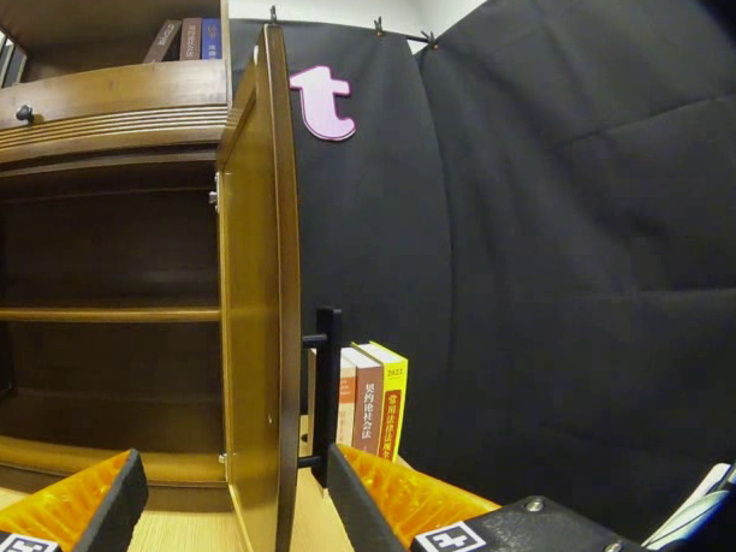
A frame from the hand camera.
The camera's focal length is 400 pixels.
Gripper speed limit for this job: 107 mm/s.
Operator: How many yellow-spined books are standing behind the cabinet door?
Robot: There is one yellow-spined book.
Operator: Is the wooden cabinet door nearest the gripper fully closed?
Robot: No, that cabinet door is standing open.
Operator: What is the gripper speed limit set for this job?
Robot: The gripper speed limit is 107 mm/s.
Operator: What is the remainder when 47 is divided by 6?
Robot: Five
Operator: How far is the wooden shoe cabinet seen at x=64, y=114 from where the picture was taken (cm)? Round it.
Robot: Roughly 38 centimetres.
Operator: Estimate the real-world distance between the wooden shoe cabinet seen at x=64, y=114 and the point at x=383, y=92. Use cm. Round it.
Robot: Roughly 108 centimetres.
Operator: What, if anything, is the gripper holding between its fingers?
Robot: Nothing that can be seen
